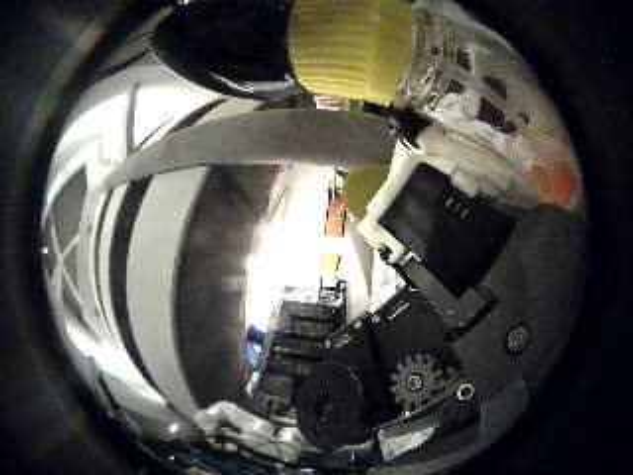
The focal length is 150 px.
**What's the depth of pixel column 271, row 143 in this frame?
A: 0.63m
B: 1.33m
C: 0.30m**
B

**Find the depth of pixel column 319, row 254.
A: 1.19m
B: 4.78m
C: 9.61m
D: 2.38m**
B

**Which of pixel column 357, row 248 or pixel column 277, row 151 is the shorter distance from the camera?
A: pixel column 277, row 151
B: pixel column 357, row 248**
A

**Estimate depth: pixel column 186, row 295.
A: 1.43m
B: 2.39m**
A

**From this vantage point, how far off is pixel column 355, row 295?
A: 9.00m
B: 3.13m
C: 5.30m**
B

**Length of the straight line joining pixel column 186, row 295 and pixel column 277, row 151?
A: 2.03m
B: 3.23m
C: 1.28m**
A

